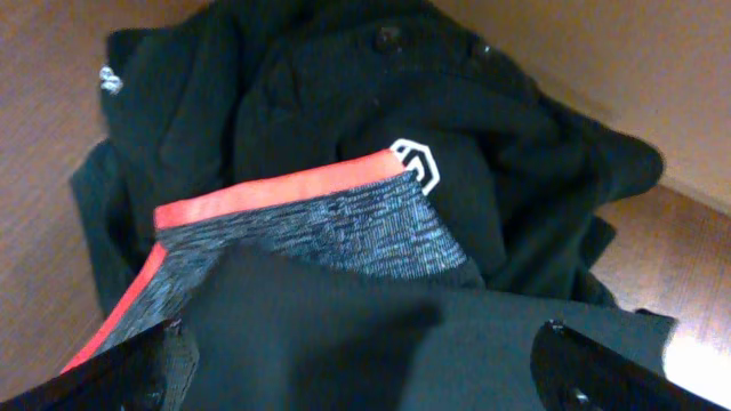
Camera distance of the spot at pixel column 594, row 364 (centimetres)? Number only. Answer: 7.1
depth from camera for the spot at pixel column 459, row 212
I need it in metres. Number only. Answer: 0.135
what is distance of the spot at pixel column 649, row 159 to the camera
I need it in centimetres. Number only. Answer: 17.1
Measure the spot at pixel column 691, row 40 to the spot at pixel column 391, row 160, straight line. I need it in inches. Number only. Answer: 5.5
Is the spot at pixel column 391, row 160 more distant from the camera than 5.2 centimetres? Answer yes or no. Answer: Yes.
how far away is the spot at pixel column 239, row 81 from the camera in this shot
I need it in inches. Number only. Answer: 6.4
